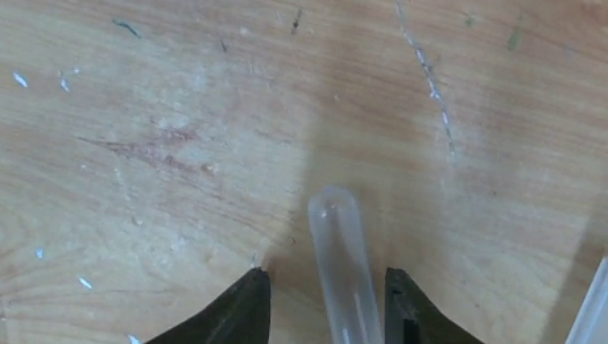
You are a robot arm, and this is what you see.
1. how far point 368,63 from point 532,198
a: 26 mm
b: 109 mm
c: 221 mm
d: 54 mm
d
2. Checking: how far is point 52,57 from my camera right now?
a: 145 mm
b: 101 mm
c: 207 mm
a
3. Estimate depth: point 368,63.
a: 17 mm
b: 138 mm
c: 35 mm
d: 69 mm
b
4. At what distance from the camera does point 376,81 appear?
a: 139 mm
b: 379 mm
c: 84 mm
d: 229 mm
a
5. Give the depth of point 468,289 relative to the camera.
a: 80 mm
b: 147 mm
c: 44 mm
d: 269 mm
b
